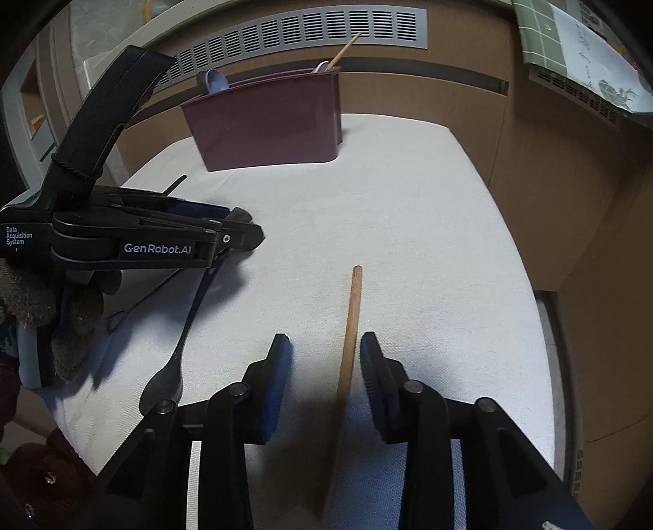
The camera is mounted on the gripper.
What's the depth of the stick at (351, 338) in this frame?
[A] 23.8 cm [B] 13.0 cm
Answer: [B] 13.0 cm
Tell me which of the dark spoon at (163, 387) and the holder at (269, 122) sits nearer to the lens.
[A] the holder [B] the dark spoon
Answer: [B] the dark spoon
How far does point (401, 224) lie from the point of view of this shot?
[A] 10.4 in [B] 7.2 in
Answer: [B] 7.2 in
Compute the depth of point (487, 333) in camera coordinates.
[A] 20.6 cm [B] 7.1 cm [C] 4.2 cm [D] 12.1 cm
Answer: [D] 12.1 cm
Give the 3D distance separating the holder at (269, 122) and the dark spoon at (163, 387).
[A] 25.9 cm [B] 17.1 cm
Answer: [A] 25.9 cm
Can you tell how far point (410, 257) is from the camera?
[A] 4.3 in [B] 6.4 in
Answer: [B] 6.4 in
